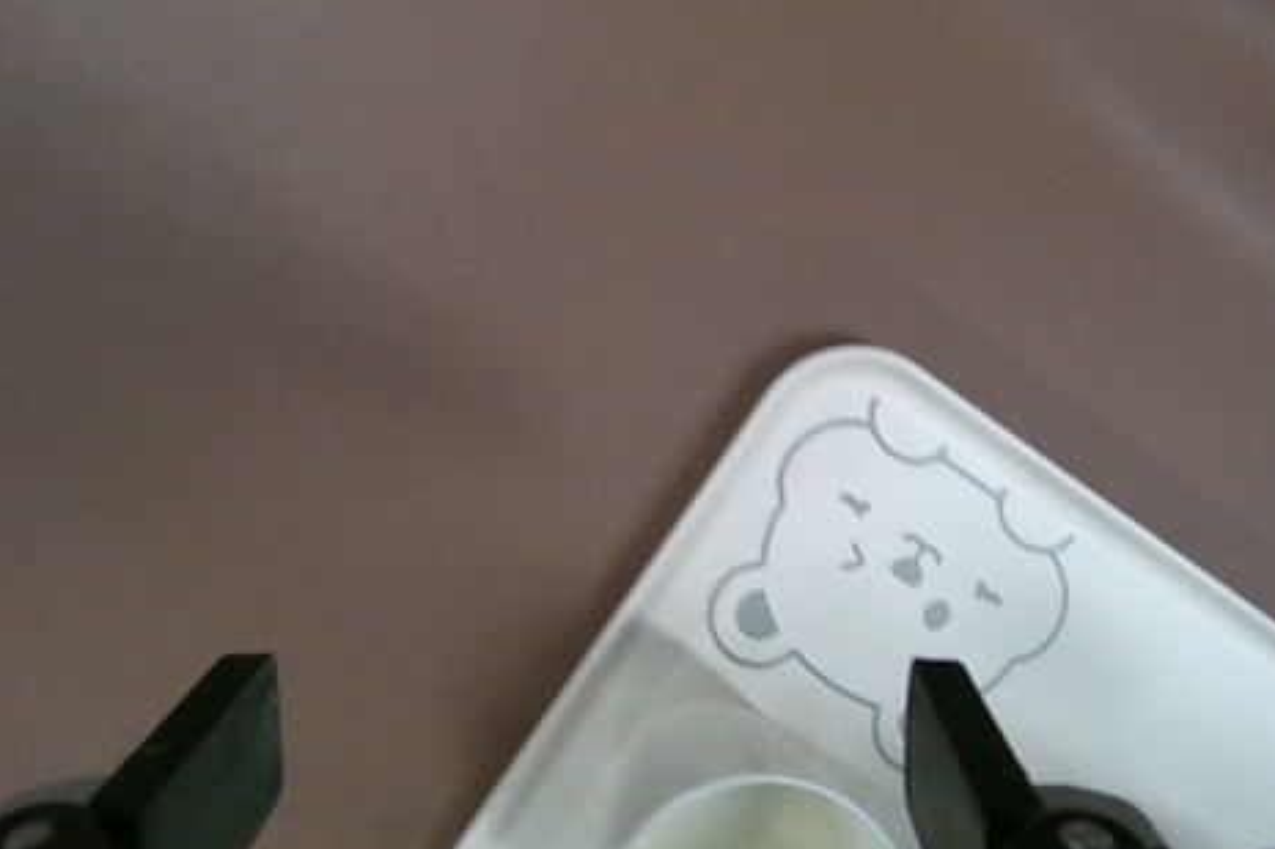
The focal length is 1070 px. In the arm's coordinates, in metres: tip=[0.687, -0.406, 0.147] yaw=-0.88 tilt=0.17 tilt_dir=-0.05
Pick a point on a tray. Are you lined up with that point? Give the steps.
Tray: pixel (875, 528)
Where the gripper would land: (568, 543)
Error right in the image ≈ 0.093 m
Error up in the image ≈ 0.001 m
Image right, in the arm's axes = (cos(yaw), sin(yaw)) = (cos(-0.88), sin(-0.88)) = (0.637, -0.771)
Image up, in the arm's axes = (-sin(yaw), cos(yaw)) = (0.771, 0.637)
Move = error right * image right + error up * image up = 0.093 * (0.637, -0.771) + 0.001 * (0.771, 0.637) = (0.060, -0.071) m
Goal = tip + move = (0.687, -0.406) + (0.060, -0.071) = (0.747, -0.477) m
Length of the move = sqrt(0.060^2 + (-0.071)^2) = 0.093 m
Lined up (within 0.02 m)? 0.093 >= 0.02, so no
